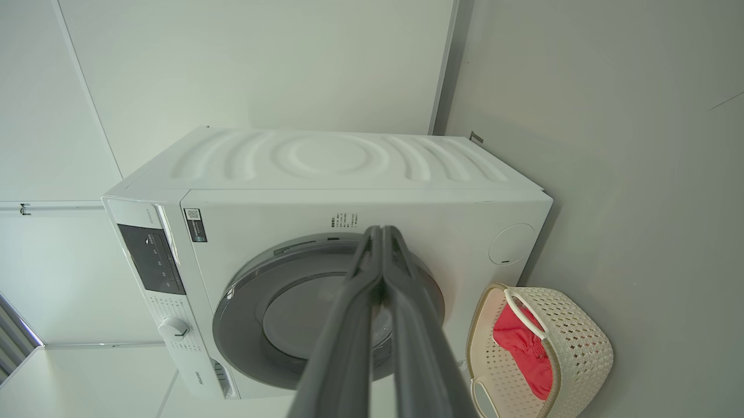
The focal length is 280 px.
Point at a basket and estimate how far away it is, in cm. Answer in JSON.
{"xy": [577, 346], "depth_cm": 39.6}
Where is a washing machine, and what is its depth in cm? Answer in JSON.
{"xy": [244, 213], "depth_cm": 46.2}
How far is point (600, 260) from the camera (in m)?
0.45
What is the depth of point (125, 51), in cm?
77.1
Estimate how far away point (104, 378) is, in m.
1.21
